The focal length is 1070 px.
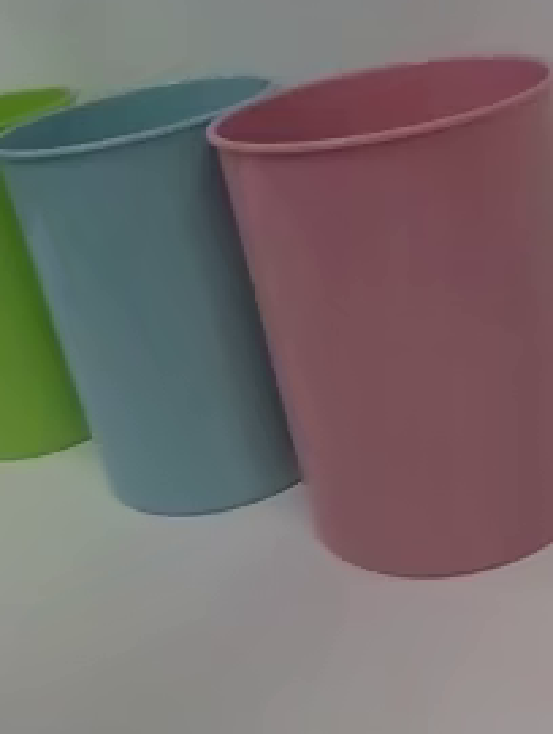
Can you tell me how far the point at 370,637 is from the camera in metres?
0.489

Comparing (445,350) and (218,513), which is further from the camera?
(218,513)

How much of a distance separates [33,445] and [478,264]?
1.284 ft

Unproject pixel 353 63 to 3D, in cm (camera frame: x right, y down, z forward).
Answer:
(4.5, -17.6, 61.7)

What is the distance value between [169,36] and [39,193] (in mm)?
197

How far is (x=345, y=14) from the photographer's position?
607 mm

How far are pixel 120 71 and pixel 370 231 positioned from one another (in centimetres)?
36.3

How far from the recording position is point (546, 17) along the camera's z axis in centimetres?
53.0

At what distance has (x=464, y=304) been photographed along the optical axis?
461 mm

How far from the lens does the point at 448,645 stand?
0.473 metres

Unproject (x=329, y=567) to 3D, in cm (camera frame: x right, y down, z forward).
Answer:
(2.8, 10.3, 55.0)

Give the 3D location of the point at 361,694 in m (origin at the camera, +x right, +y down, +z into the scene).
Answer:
(0.037, 0.141, 0.456)

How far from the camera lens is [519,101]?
0.439 metres

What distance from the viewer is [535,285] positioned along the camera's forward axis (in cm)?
47.7

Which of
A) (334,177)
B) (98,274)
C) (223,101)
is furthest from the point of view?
(223,101)

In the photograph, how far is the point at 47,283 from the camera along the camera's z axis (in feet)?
1.981

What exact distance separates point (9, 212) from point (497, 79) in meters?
0.315

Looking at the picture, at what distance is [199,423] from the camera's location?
0.598m

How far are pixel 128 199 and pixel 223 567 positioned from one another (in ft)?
0.652

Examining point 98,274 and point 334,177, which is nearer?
point 334,177

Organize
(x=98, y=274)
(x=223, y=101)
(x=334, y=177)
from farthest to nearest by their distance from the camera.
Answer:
(x=223, y=101), (x=98, y=274), (x=334, y=177)

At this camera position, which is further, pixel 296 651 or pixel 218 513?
pixel 218 513

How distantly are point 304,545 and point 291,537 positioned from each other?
0.014 meters
